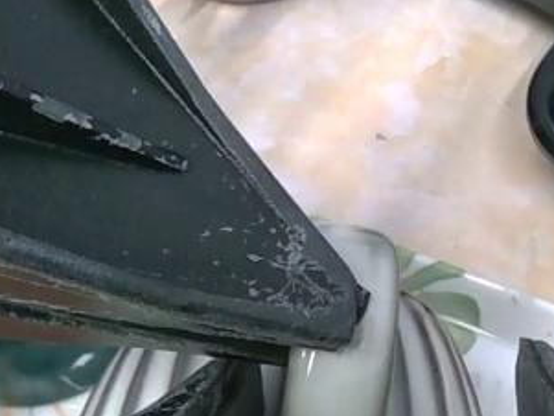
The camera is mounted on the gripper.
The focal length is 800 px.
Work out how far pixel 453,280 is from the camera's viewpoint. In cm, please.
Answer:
About 25.4 cm from the camera.
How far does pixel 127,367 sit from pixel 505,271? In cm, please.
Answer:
I get 14.4 cm.
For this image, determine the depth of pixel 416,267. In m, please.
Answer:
That's 0.259 m.
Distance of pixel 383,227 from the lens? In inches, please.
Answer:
Roughly 11.4 in from the viewpoint.
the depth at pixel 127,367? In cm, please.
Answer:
The camera is 18.4 cm from pixel 127,367.
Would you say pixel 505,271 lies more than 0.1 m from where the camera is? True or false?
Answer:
true
